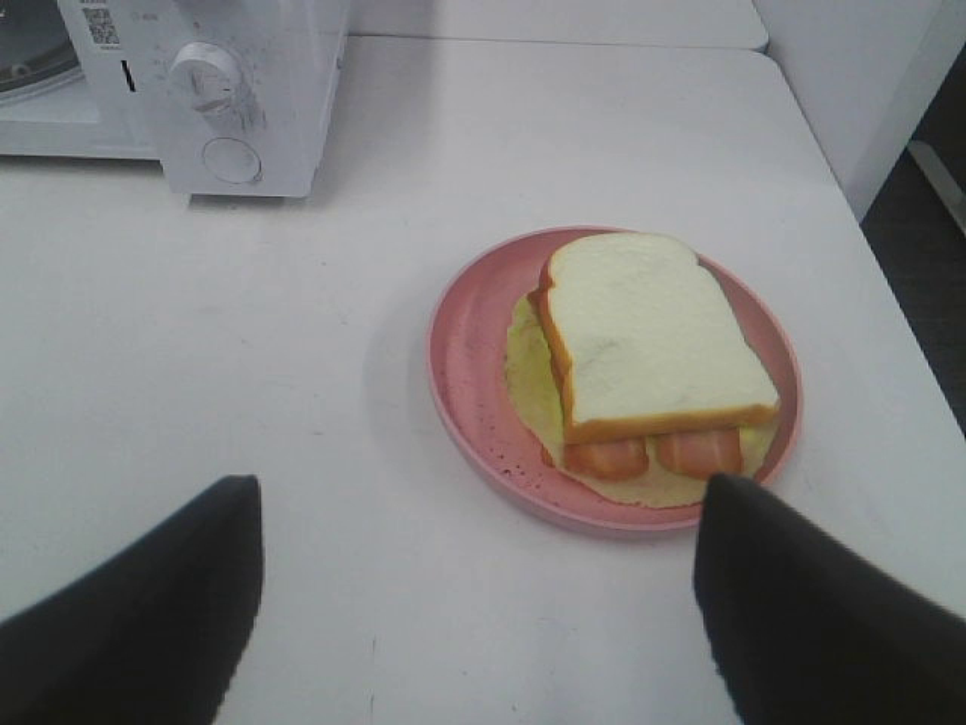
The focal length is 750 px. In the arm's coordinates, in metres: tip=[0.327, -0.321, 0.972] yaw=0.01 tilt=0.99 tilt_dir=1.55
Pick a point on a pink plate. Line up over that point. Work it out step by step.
Pink plate: at (471, 317)
Going straight down, the gripper lands: below the picture
Error right in the picture ≈ 0.011 m
Error up in the picture ≈ 0.229 m
Picture right, in the arm's axes = (cos(yaw), sin(yaw)) = (cos(0.01), sin(0.01)) = (1.000, 0.010)
Picture up, in the arm's axes = (-sin(yaw), cos(yaw)) = (-0.010, 1.000)
Move = error right × picture right + error up × picture up = 0.011 × (1.000, 0.010) + 0.229 × (-0.010, 1.000) = (0.009, 0.229) m
New position = tip + move = (0.327, -0.321) + (0.009, 0.229) = (0.336, -0.092) m
Distance to move = √(0.009² + 0.229²) = 0.229 m
Already lined up (within 0.02 m)? 0.229 ≥ 0.02, so no
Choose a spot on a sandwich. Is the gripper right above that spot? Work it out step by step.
Sandwich: at (642, 391)
Going straight down, the gripper lands: below the picture
Error right in the picture ≈ 0.095 m
Error up in the picture ≈ 0.151 m
Picture right, in the arm's axes = (cos(yaw), sin(yaw)) = (cos(0.01), sin(0.01)) = (1.000, 0.010)
Picture up, in the arm's axes = (-sin(yaw), cos(yaw)) = (-0.010, 1.000)
Move = error right × picture right + error up × picture up = 0.095 × (1.000, 0.010) + 0.151 × (-0.010, 1.000) = (0.093, 0.152) m
New position = tip + move = (0.327, -0.321) + (0.093, 0.152) = (0.420, -0.169) m
Distance to move = √(0.093² + 0.152²) = 0.178 m
Lined up (within 0.02 m)? 0.178 ≥ 0.02, so no
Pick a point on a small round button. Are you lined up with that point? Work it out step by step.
Small round button: at (230, 159)
Going straight down, the gripper lands: below the picture
Error right in the picture ≈ -0.145 m
Error up in the picture ≈ 0.333 m
Picture right, in the arm's axes = (cos(yaw), sin(yaw)) = (cos(0.01), sin(0.01)) = (1.000, 0.010)
Picture up, in the arm's axes = (-sin(yaw), cos(yaw)) = (-0.010, 1.000)
Move = error right × picture right + error up × picture up = -0.145 × (1.000, 0.010) + 0.333 × (-0.010, 1.000) = (-0.148, 0.332) m
New position = tip + move = (0.327, -0.321) + (-0.148, 0.332) = (0.179, 0.011) m
Distance to move = √((-0.148)² + 0.332²) = 0.363 m
Lined up (within 0.02 m)? 0.363 ≥ 0.02, so no
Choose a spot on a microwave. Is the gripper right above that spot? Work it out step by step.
Microwave: at (216, 89)
Going straight down, the gripper lands: below the picture
Error right in the picture ≈ -0.138 m
Error up in the picture ≈ 0.322 m
Picture right, in the arm's axes = (cos(yaw), sin(yaw)) = (cos(0.01), sin(0.01)) = (1.000, 0.010)
Picture up, in the arm's axes = (-sin(yaw), cos(yaw)) = (-0.010, 1.000)
Move = error right × picture right + error up × picture up = -0.138 × (1.000, 0.010) + 0.322 × (-0.010, 1.000) = (-0.141, 0.321) m
New position = tip + move = (0.327, -0.321) + (-0.141, 0.321) = (0.186, 0.000) m
Distance to move = √((-0.141)² + 0.321²) = 0.351 m
Lined up (within 0.02 m)? 0.351 ≥ 0.02, so no
